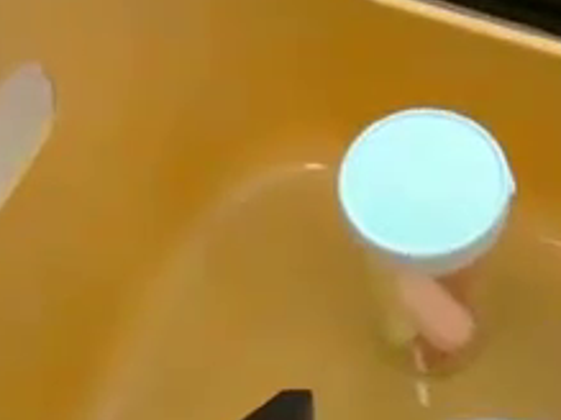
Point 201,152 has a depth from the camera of 19.1 centimeters.
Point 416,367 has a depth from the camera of 17.3 centimeters.
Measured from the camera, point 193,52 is 17.4 centimeters away.
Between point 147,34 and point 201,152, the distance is 3.4 centimeters.
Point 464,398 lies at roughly 16.9 centimeters from the camera.
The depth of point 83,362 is 17.8 centimeters.
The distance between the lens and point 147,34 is 16.5 centimeters.
